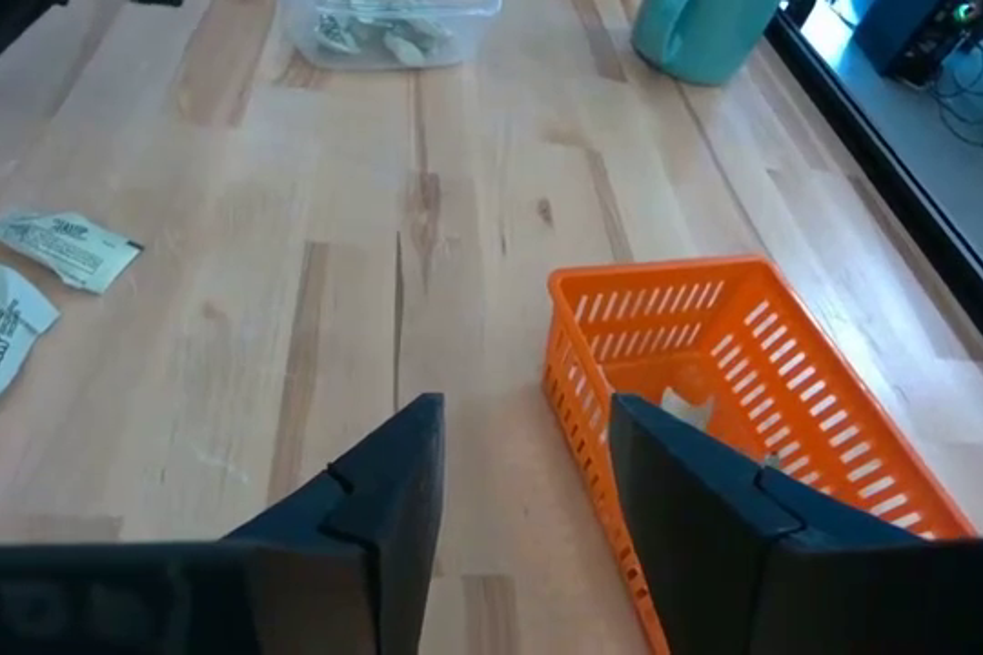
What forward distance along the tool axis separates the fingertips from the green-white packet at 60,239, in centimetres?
14.5

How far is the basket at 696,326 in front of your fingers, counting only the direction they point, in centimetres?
16.4

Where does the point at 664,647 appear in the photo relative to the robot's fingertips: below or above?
below

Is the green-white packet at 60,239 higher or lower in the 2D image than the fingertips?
higher

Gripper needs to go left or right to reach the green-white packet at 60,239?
left

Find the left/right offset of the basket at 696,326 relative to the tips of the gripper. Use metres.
right 0.089

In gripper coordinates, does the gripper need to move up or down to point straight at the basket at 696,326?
down

